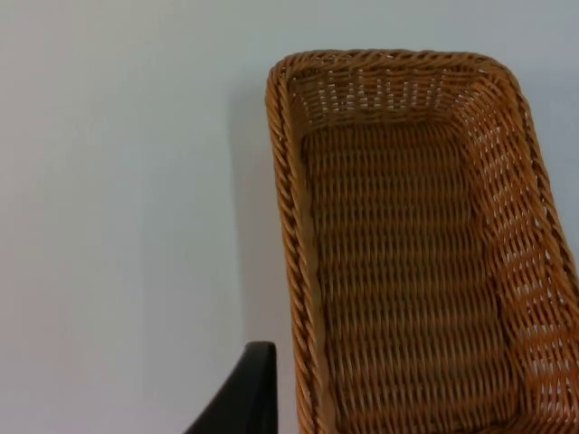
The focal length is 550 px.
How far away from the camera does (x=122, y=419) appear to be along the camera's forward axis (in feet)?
1.132

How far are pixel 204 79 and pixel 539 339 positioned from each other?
0.326 meters

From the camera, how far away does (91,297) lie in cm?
37.6

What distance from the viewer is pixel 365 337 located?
376mm

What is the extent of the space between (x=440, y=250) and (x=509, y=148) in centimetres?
9.1

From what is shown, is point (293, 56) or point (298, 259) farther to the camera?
point (293, 56)

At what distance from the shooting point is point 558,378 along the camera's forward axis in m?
0.358

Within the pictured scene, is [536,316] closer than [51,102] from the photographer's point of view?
Yes

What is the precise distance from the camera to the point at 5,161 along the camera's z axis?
0.413 m

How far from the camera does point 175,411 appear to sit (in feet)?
1.150

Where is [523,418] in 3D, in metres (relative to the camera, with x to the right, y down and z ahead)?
(0.151, 0.126, 0.367)

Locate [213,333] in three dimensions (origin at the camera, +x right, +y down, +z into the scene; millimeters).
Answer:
(-54, 72, 375)

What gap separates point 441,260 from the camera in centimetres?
40.8

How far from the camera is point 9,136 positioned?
1.384ft

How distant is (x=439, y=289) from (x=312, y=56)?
19.3cm

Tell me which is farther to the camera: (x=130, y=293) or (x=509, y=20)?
(x=509, y=20)

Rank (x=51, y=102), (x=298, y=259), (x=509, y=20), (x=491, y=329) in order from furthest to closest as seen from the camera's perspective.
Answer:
(x=509, y=20) > (x=51, y=102) > (x=491, y=329) > (x=298, y=259)

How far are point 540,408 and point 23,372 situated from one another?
33.1 centimetres

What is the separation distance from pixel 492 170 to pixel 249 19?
252 millimetres

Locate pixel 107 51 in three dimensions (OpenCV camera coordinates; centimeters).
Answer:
(-15.6, -14.7, 46.9)

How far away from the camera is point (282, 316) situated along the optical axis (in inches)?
15.17

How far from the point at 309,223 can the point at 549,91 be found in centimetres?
27.5

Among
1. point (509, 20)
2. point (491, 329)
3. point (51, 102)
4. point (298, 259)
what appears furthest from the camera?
point (509, 20)
